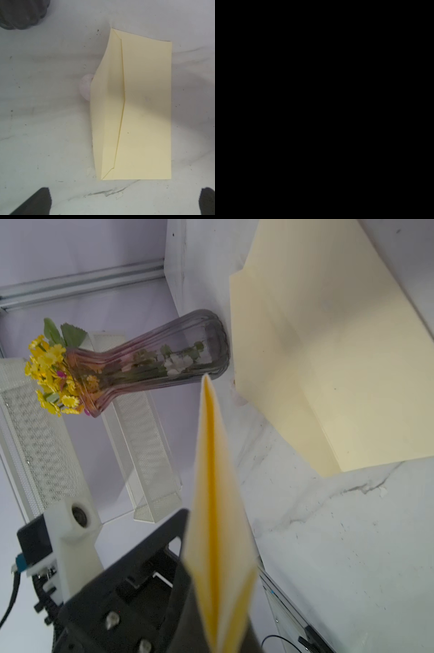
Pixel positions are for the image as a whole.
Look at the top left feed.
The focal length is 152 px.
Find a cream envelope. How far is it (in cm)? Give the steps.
Position in the image: (146, 108)
Edges: (130, 179), (131, 33)
Apparent span = √((131 − 130)² + (179 − 33)²) = 146 px
Real span ≈ 22.2 cm
Depth = focal length × real span / apparent span = 152 × 22.2 / 146 = 23.1 cm
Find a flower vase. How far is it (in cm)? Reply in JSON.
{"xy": [8, 0], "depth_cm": 17.1}
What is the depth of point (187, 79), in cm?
27.9
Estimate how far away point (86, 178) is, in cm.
21.1
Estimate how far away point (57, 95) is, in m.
0.22
